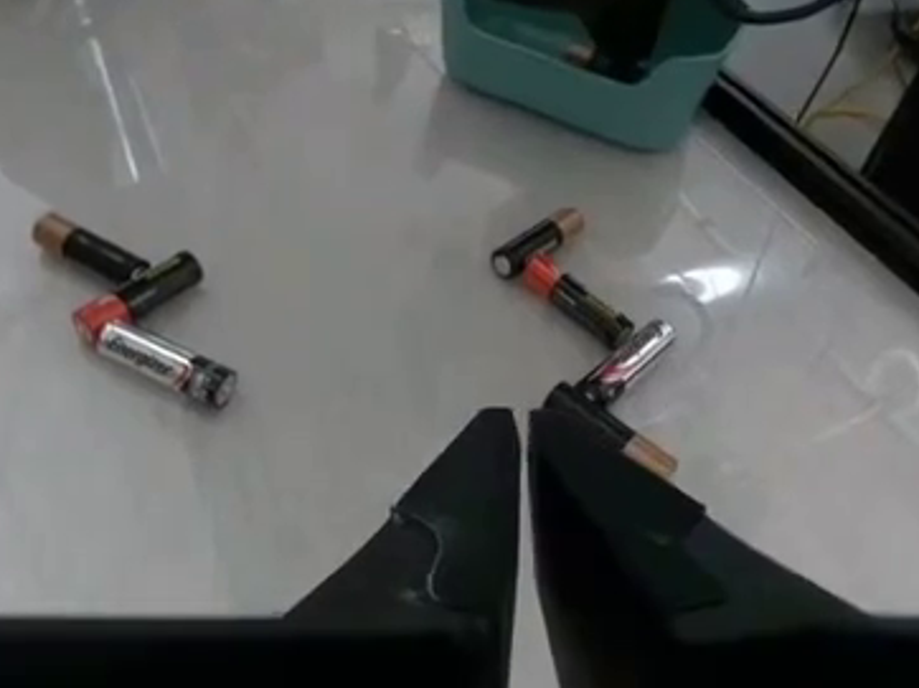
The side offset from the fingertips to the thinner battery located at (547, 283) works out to 3.3 cm right.
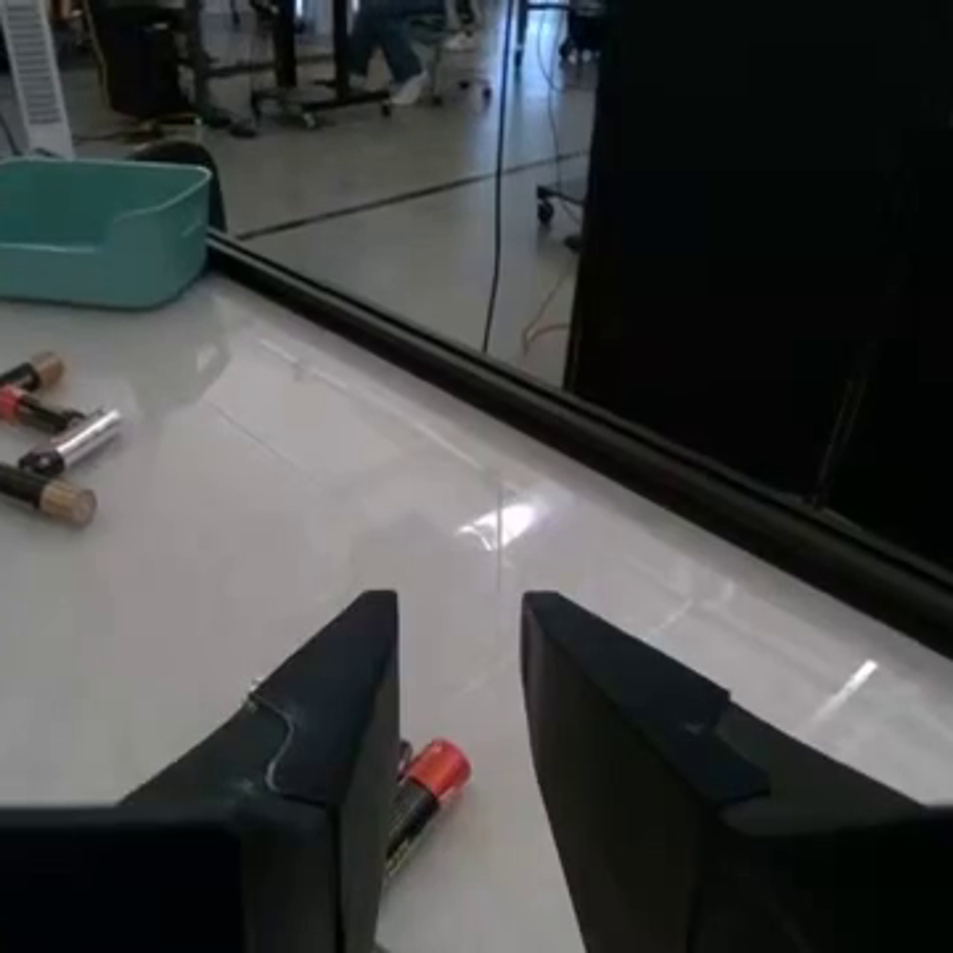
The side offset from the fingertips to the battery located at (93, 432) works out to 13.3 cm left.
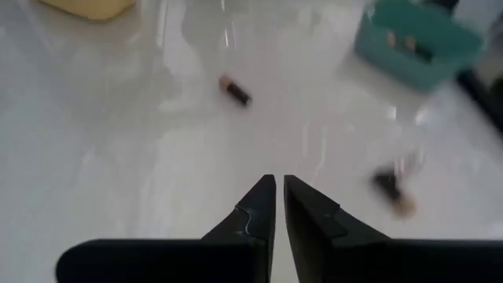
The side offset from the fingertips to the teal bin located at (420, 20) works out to 24.4 cm right.
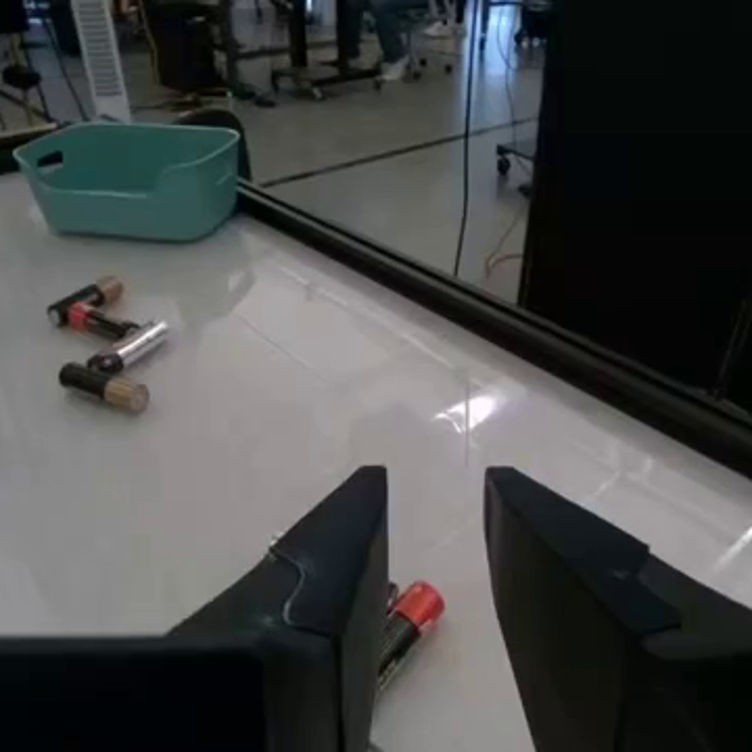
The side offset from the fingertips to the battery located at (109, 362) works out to 14.6 cm left.
